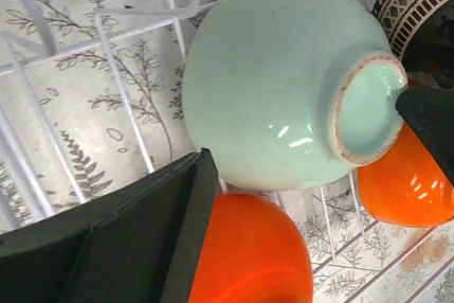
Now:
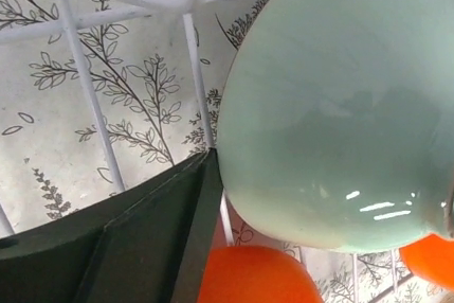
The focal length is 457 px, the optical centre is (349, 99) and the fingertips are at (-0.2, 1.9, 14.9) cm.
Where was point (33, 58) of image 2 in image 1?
[53, 48]
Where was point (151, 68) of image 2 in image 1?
[138, 49]
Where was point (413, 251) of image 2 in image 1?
[369, 194]
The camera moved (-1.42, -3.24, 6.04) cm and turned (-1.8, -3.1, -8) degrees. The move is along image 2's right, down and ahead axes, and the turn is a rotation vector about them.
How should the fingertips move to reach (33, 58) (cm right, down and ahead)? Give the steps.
Match in image 1: (53, 48)
Lens distortion: small
Corrected for the turn = (53, 48) rotated by (1.8, 3.1, 8) degrees = (96, -3)
Parallax in x = 96 - 33 = 63 px
Pixels from centre = 96 - 349 = -253 px
Depth = (focal length * move right - pixels from centre * move ahead) / parallax = (457 * (-1.42) - (-253) * 6.04) / 63 = (-648.94 - (-1528.12)) / 63 = 879.18 / 63 = 14.0 cm
Right of the camera = (x - centre x) * depth / focal length = (33 - 349) * 14.0 / 457 = -9.7 cm
Down from the camera = (y - centre y) * depth / focal length = (58 - 99) * 14.0 / 457 = -1.3 cm
From the fingertips = (right, down, depth) - fingertips = (-9.7, -1.3, 14.0) - (-0.2, 1.9, 14.9) = (-9.5, -3.2, -0.9) cm
Would closing now pinch that exact spot? no
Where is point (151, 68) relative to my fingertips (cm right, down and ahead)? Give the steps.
Match in image 1: (138, 49)
Lens distortion: small
Corrected for the turn = (138, 49) rotated by (1.8, 3.1, 8) degrees = (176, 9)
Parallax in y = 9 - 68 = -59 px
Pixels from centre = 9 - 99 = -90 px
Depth = (focal length * move down - pixels from centre * move ahead) / parallax = (457 * (-3.24) - (-90) * 6.04) / (-59) = (-1480.68 - (-543.6)) / (-59) = -937.08 / (-59) = 15.9 cm
Right of the camera = (x - centre x) * depth / focal length = (151 - 349) * 15.9 / 457 = -6.9 cm
Down from the camera = (y - centre y) * depth / focal length = (68 - 99) * 15.9 / 457 = -1.1 cm
From the fingertips = (right, down, depth) - fingertips = (-6.9, -1.1, 15.9) - (-0.2, 1.9, 14.9) = (-6.7, -3.0, 1.0) cm
Would closing now pinch that exact spot? no
